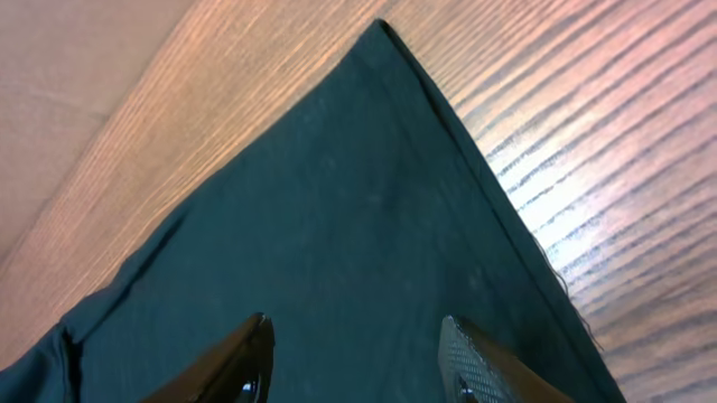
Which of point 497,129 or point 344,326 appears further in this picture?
point 344,326

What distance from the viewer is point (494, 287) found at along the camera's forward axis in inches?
6.56

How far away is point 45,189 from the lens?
0.42 m

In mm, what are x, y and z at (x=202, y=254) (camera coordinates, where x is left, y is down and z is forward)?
(116, 41, 274)

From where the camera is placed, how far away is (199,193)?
0.28m

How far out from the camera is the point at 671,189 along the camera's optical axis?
140mm

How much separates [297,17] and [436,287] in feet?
0.68

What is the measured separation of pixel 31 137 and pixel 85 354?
22.4 centimetres

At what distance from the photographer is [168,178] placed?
12.30 inches

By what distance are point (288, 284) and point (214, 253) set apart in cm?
7.4

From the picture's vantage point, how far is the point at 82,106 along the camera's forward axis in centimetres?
36.4

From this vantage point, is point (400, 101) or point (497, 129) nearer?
point (497, 129)

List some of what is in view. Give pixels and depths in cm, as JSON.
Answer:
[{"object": "black cloth", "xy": [336, 202], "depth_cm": 21.9}]

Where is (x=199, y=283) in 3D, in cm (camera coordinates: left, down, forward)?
(11.6, 6.3, 27.1)

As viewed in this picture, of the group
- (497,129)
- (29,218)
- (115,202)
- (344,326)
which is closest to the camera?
(497,129)

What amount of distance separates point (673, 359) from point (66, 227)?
1.686ft

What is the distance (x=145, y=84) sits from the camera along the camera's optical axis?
35.6 centimetres

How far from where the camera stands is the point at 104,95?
1.196 ft
